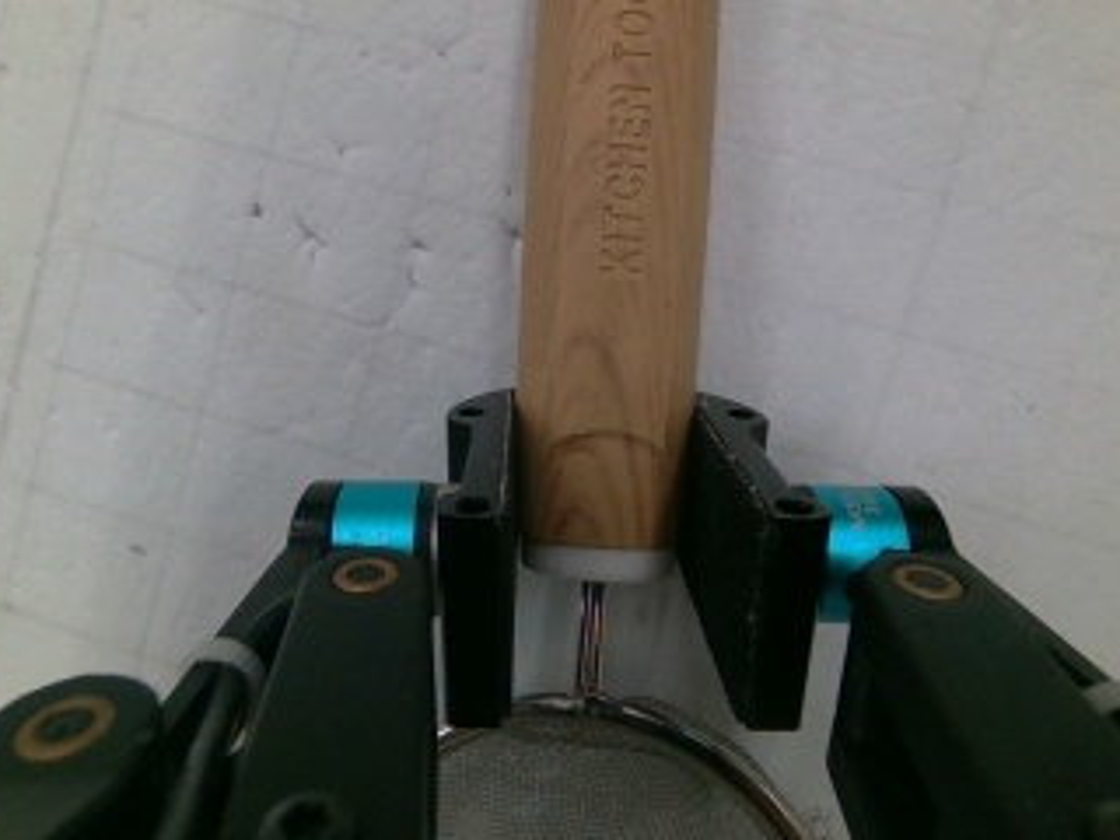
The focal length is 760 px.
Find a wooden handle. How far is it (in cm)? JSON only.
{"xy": [624, 50], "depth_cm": 8.2}
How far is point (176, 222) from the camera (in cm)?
11.5
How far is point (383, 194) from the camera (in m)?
0.112
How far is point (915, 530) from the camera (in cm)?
7.3
